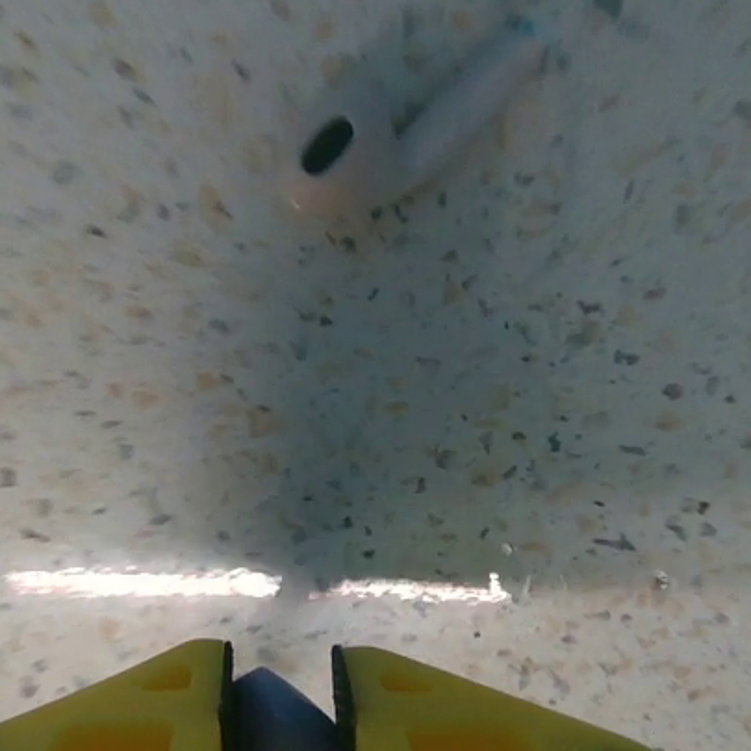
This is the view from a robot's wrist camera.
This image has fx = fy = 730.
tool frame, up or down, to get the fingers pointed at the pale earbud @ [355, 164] up
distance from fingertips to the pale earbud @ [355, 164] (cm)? 6
